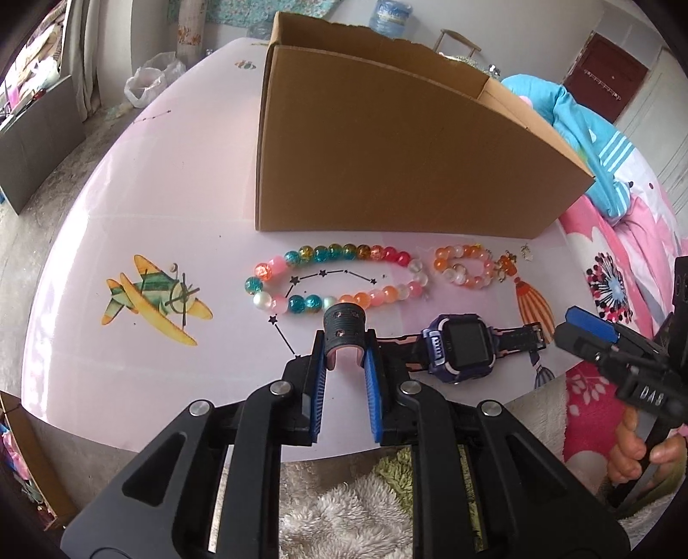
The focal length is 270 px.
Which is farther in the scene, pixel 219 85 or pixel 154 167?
pixel 219 85

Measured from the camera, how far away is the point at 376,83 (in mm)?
87

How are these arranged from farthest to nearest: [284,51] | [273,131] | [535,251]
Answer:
[535,251] → [273,131] → [284,51]

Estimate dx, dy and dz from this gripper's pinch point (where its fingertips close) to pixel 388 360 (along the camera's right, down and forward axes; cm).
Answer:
(1.6, -0.3, -3.7)

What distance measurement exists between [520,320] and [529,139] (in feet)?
0.476

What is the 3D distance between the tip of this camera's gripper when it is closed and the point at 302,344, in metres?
0.023

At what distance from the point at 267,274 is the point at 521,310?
0.676 feet

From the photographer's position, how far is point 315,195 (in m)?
0.144

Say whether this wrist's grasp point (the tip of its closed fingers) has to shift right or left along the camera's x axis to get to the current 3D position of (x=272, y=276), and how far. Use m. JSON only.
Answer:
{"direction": "left", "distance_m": 0.041}

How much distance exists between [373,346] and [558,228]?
0.380m

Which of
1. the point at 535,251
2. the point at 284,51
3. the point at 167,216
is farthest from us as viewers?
the point at 535,251

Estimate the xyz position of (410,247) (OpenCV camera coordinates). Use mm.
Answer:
(48, -20, 190)

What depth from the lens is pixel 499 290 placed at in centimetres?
19.8

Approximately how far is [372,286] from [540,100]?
0.701 meters

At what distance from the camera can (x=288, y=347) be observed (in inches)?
5.17

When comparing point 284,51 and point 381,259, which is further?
point 381,259

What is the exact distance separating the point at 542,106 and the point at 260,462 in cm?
79.7

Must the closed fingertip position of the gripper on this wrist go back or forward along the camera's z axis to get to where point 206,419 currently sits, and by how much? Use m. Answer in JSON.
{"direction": "back", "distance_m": 0.072}

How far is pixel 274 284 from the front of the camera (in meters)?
0.147

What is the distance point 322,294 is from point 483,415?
0.110 meters

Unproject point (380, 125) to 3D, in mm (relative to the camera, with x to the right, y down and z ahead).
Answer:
(16, -69, 108)

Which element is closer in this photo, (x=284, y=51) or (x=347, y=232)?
(x=284, y=51)

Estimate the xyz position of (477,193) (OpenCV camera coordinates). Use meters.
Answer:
(0.093, -0.057, 0.164)

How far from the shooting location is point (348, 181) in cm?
13.9

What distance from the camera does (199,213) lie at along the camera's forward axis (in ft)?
0.509

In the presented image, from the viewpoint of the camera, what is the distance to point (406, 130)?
112mm

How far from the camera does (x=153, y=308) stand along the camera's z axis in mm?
117
